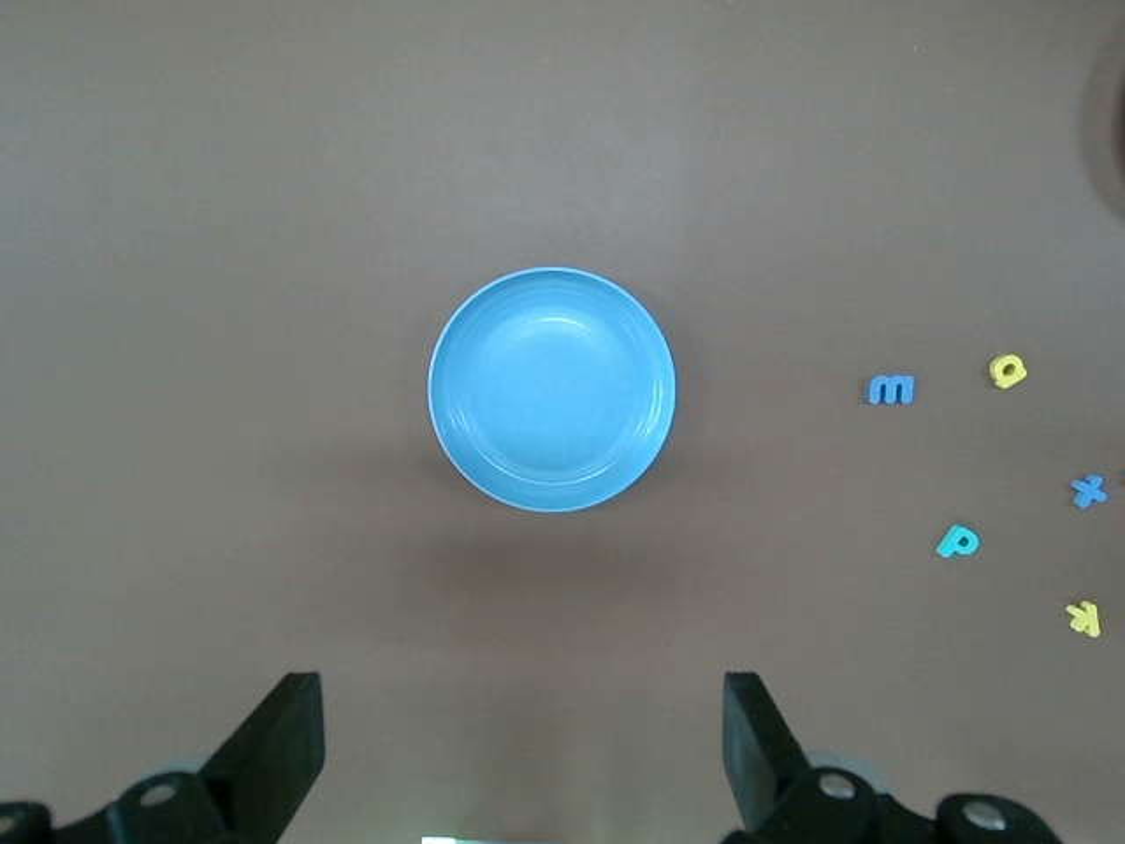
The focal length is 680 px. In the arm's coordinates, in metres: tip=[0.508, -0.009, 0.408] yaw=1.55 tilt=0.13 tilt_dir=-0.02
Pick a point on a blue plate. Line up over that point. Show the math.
Blue plate: pixel (552, 389)
Spot straight below the gripper: (554, 396)
Offset right in the picture: about -0.001 m
Offset up in the picture: about 0.006 m
Picture right, in the arm's axes = (cos(yaw), sin(yaw)) = (cos(1.55), sin(1.55)) = (0.021, 1.000)
Picture up, in the arm's axes = (-sin(yaw), cos(yaw)) = (-1.000, 0.021)
Move = offset right * picture right + offset up * picture up = -0.001 * (0.021, 1.000) + 0.006 * (-1.000, 0.021) = (-0.006, -0.001) m
New position = tip + move = (0.508, -0.009) + (-0.006, -0.001) = (0.502, -0.010) m
Distance to move = sqrt((-0.006)^2 + (-0.001)^2) = 0.006 m
Lined up to begin with (within 0.02 m)? 0.006 < 0.02, so yes
